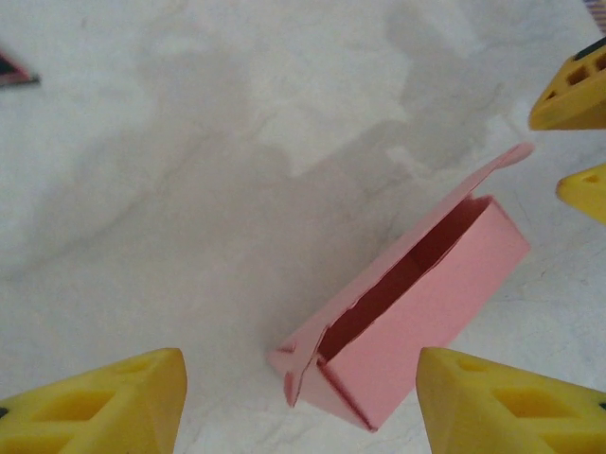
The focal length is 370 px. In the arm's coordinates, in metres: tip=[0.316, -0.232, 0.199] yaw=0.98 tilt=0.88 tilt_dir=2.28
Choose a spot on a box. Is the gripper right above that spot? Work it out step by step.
Box: at (426, 293)
Spot straight below the gripper: (220, 375)
Offset right in the image ~ 0.090 m
Offset up in the image ~ 0.038 m
Image right, in the arm's axes = (cos(yaw), sin(yaw)) = (cos(0.98), sin(0.98)) = (0.557, 0.830)
Image up, in the arm's axes = (-sin(yaw), cos(yaw)) = (-0.830, 0.557)
Move = offset right * image right + offset up * image up = 0.090 * (0.557, 0.830) + 0.038 * (-0.830, 0.557) = (0.019, 0.096) m
Goal = tip + move = (0.316, -0.232) + (0.019, 0.096) = (0.335, -0.136) m
Length of the move = sqrt(0.019**2 + 0.096**2) = 0.098 m
Lined up (within 0.02 m)? 0.098 >= 0.02, so no
